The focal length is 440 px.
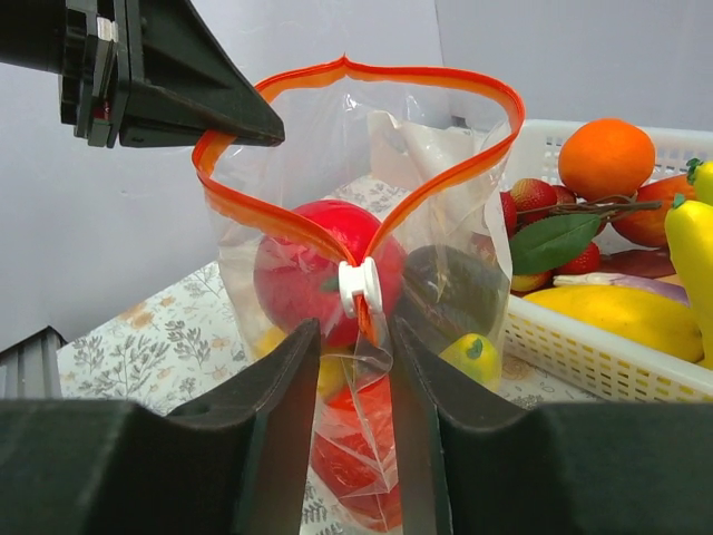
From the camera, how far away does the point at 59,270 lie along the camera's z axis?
1.827ft

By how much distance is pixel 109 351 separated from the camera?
51.6 cm

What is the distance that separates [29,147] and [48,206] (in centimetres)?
7.0

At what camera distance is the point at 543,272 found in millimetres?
353

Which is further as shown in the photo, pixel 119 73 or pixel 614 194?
pixel 614 194

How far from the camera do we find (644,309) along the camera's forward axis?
26.3cm

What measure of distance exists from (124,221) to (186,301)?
0.460ft

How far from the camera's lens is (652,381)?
24.8 centimetres

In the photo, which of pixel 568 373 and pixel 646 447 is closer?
pixel 646 447

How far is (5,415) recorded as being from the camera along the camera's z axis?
34mm

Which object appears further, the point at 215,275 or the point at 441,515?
the point at 215,275

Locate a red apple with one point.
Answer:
(300, 261)

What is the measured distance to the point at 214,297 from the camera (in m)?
0.55

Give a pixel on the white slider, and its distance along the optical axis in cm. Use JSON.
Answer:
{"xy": [360, 285], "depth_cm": 13.1}

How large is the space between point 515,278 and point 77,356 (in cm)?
50.8

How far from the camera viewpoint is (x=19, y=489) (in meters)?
0.03

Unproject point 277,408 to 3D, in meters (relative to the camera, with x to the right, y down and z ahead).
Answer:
(-0.014, 0.024, 0.076)

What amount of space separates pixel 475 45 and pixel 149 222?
1.864 ft

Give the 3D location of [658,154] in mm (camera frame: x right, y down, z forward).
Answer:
(273, -107, 391)
